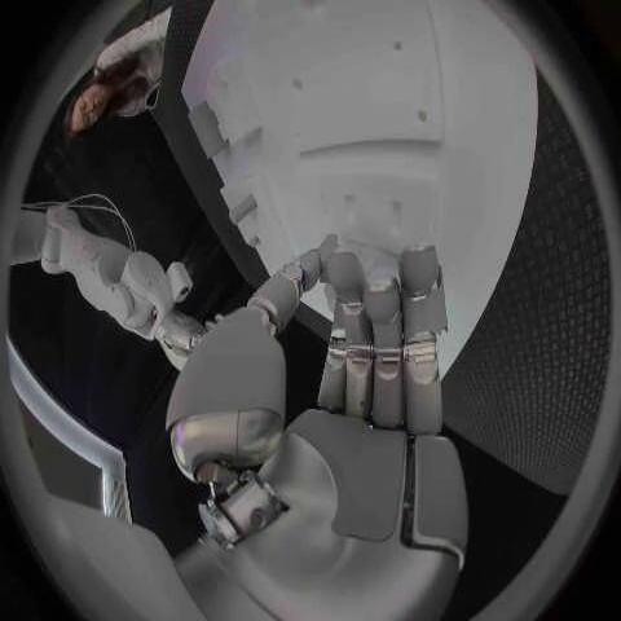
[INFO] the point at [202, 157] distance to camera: 0.256 m
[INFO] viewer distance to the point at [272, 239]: 0.256 m
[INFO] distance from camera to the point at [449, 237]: 0.095 m
